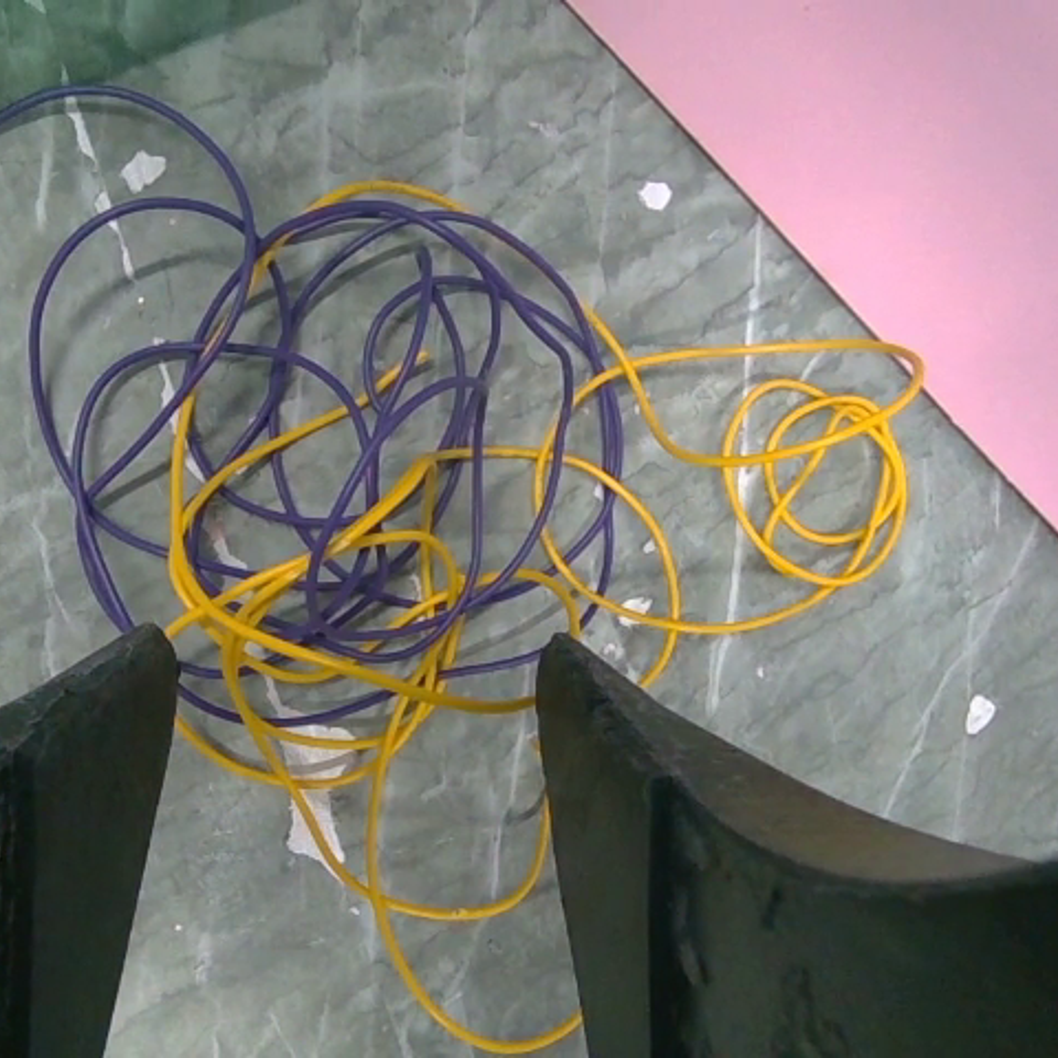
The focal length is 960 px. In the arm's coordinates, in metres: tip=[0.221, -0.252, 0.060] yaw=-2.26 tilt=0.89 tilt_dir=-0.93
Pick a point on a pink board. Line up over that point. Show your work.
Pink board: at (1034, 166)
Going straight down, the gripper lands at: (307, 619)
Offset right in the image: about 0.188 m
Offset up in the image: about 0.110 m
Image right, in the arm's axes = (cos(yaw), sin(yaw)) = (cos(-2.26), sin(-2.26)) = (-0.636, -0.772)
Image up, in the arm's axes = (-sin(yaw), cos(yaw)) = (0.772, -0.636)
Move = offset right * image right + offset up * image up = 0.188 * (-0.636, -0.772) + 0.110 * (0.772, -0.636) = (-0.035, -0.215) m
Goal = tip + move = (0.221, -0.252) + (-0.035, -0.215) = (0.186, -0.467) m
Length of the move = sqrt((-0.035)^2 + (-0.215)^2) = 0.218 m
Lined up to begin with (within 0.02 m)? 0.218 >= 0.02, so no
